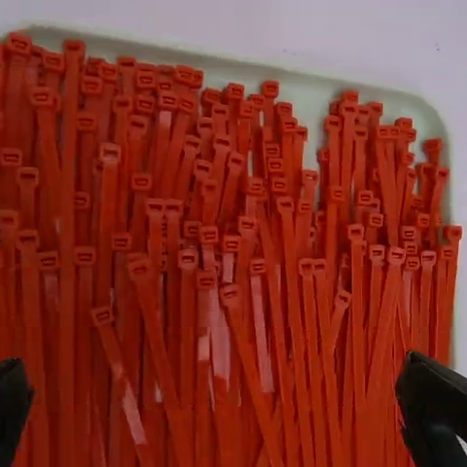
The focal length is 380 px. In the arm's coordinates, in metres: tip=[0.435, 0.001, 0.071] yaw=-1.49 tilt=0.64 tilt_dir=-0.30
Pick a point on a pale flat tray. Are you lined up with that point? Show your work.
Pale flat tray: pixel (319, 92)
Where the gripper would land if it went straight down: (165, 335)
Gap right in the image ~ 0.090 m
Gap up in the image ~ 0.133 m
Image right, in the arm's axes = (cos(yaw), sin(yaw)) = (cos(-1.49), sin(-1.49)) = (0.081, -0.997)
Image up, in the arm's axes = (-sin(yaw), cos(yaw)) = (0.997, 0.081)
Move = gap right * image right + gap up * image up = 0.090 * (0.081, -0.997) + 0.133 * (0.997, 0.081) = (0.140, -0.079) m
Goal = tip + move = (0.435, 0.001) + (0.140, -0.079) = (0.575, -0.078) m
Length of the move = sqrt(0.140**2 + (-0.079)**2) = 0.161 m
Lined up (within 0.02 m)? 0.161 >= 0.02, so no
